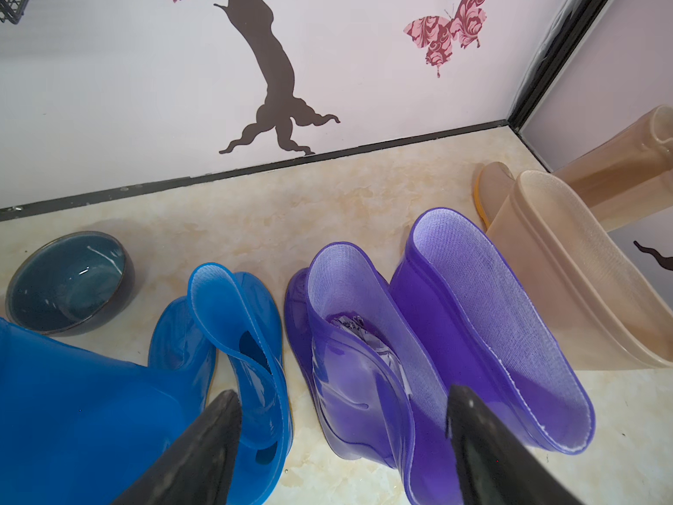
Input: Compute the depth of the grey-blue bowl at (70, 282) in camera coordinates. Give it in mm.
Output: Roughly 438 mm
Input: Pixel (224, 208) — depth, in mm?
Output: Roughly 545 mm
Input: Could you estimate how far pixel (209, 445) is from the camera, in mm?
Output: Roughly 77 mm
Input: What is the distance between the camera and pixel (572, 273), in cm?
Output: Roughly 23.8 cm
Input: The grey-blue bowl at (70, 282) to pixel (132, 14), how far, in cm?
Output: Roughly 36.5 cm
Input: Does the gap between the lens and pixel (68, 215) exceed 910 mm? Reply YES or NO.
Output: NO
